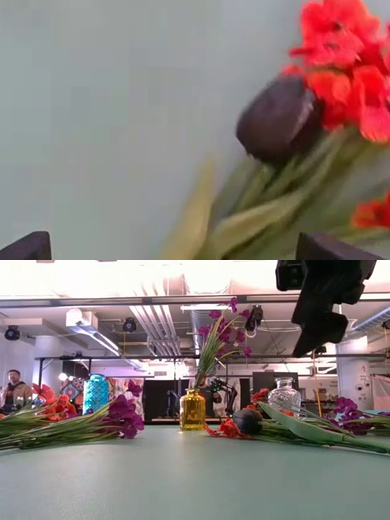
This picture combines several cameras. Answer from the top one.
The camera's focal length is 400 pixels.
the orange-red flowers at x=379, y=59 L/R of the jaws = Right
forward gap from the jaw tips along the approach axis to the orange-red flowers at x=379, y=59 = 11.2 centimeters
